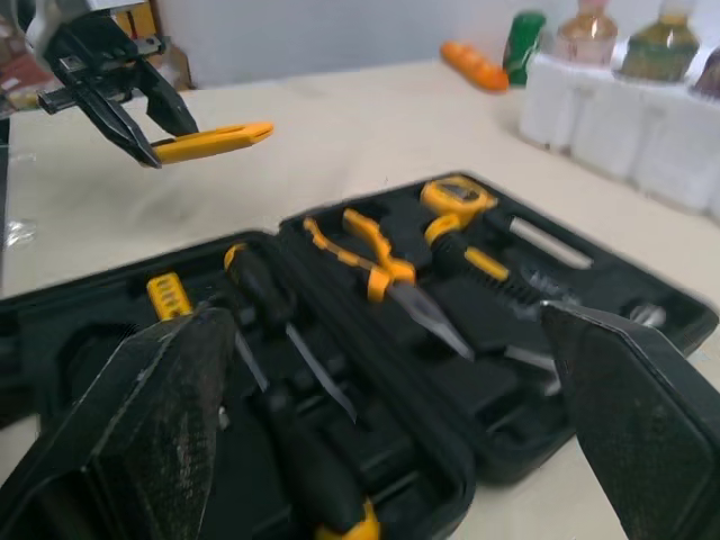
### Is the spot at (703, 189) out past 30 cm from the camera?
Yep

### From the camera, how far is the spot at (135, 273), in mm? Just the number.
279

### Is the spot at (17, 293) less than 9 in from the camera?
Nope

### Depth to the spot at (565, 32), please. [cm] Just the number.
48.5

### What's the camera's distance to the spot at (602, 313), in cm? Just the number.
8.4

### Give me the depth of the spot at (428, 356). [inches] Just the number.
9.4

